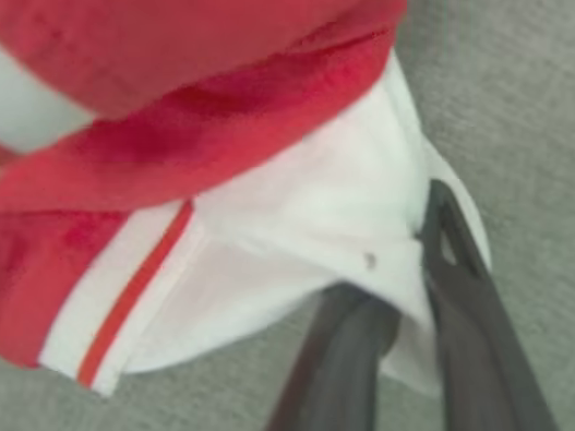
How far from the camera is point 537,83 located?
11.7 cm

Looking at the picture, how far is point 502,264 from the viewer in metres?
0.120

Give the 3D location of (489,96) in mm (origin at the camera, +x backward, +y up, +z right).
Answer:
(-119, 28, 47)

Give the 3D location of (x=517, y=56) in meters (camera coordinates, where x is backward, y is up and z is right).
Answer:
(-0.117, 0.038, 0.054)

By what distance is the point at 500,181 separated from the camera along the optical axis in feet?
0.392

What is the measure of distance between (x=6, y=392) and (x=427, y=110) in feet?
0.399

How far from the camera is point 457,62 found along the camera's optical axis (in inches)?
4.69

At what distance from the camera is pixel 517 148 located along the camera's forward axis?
118 millimetres

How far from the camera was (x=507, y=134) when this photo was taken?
0.389 ft

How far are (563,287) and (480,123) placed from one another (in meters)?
0.044

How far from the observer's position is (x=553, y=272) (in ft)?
0.389

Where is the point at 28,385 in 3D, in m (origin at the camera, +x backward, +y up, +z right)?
(-0.145, -0.040, -0.060)

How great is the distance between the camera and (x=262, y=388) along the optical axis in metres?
0.131

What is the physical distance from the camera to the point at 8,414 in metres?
0.147
